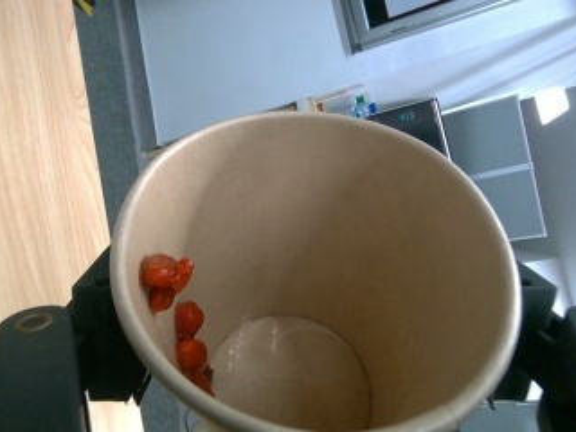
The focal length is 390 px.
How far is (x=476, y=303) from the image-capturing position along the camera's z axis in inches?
3.08

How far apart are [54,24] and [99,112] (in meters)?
1.036

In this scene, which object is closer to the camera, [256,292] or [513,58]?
[256,292]

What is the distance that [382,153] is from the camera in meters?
0.098

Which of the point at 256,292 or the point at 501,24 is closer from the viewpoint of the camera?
the point at 256,292

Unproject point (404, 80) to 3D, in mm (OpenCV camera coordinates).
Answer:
(419, -495, 1453)

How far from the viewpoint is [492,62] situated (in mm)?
1453

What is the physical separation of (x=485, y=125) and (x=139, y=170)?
1624 millimetres

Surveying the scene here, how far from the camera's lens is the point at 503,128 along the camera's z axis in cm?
194.2

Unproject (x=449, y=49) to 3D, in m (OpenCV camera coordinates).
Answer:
(0.521, -0.542, 1.307)

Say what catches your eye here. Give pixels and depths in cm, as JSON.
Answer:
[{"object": "brown paper cup", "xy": [312, 270], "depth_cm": 13.9}]

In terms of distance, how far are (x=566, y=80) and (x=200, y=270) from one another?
88.81 inches

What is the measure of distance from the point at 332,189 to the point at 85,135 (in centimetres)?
41.7

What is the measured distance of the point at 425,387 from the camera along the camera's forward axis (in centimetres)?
8.3

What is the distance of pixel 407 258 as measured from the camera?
0.330 feet

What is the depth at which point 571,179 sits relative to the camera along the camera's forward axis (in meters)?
2.838

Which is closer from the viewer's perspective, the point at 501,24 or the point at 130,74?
the point at 501,24

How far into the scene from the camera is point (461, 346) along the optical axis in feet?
0.252
